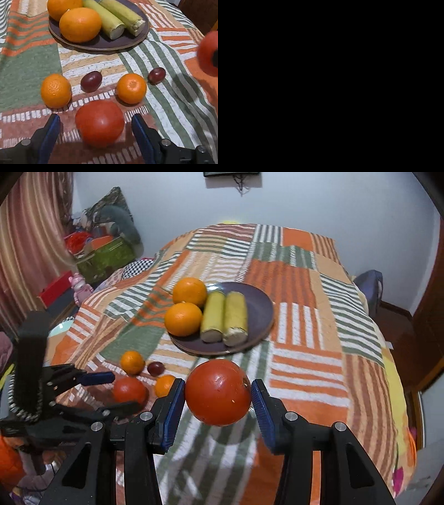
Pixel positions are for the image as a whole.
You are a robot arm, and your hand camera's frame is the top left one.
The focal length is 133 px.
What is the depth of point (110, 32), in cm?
19.3
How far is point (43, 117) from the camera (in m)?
0.138
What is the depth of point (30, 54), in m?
0.187
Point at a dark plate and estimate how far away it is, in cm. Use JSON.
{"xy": [117, 43], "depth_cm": 20.3}
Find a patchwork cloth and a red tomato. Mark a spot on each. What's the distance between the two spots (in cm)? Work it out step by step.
Patchwork cloth: at (21, 63), depth ≈ 17.8 cm
Red tomato: at (99, 122), depth ≈ 10.6 cm
Difference in the image plane ≈ 13.4 cm
Depth difference = 17.8 - 10.6 = 7.2 cm
Total distance = √(difference in the image plane² + depth difference²) = √(13.4² + 7.2²) = 15.2 cm
